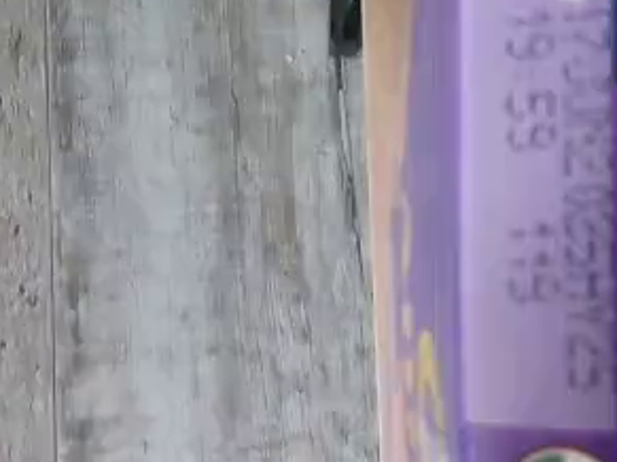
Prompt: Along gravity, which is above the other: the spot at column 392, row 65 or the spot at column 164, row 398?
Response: The spot at column 392, row 65.

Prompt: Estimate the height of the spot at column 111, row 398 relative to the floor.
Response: 0.0 centimeters.

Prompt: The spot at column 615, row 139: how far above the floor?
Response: 27.4 centimeters.

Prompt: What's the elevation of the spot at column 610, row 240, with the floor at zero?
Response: 27.4 centimeters.

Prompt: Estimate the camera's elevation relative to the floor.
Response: 38.0 centimeters.

